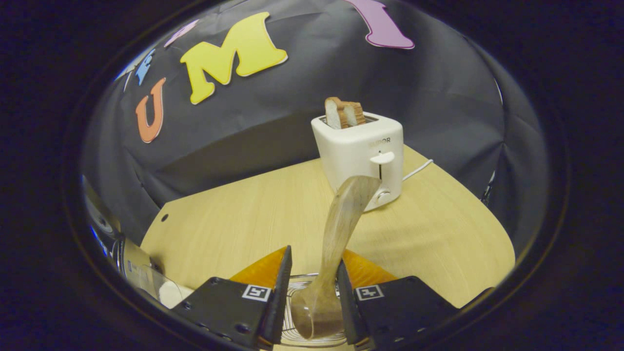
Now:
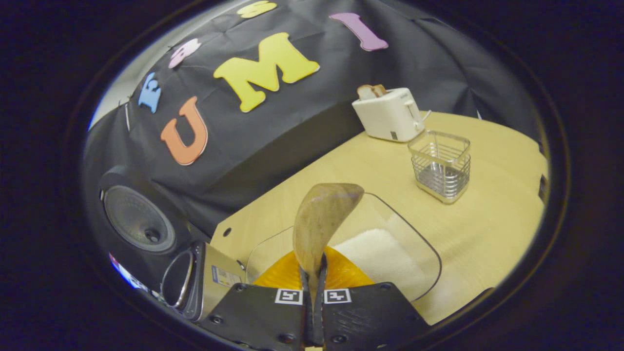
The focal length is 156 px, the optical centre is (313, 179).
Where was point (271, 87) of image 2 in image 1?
[222, 79]
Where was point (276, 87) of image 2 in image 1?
[226, 80]
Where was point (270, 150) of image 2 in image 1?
[209, 153]
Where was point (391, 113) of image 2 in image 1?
[337, 163]
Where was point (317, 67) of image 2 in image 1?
[283, 58]
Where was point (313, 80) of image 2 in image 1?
[273, 76]
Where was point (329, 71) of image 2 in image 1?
[299, 65]
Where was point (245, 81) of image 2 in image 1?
[201, 69]
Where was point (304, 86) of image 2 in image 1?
[259, 82]
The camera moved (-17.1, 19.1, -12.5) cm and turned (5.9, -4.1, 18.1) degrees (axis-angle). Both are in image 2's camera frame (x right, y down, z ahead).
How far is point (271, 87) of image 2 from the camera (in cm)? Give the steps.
Match in image 1: (222, 79)
Lens distortion: too large to triangulate
Estimated depth ≈ 48.7 cm
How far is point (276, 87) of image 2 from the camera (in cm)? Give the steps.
Match in image 1: (226, 80)
Lens distortion: too large to triangulate
Estimated depth ≈ 49.0 cm
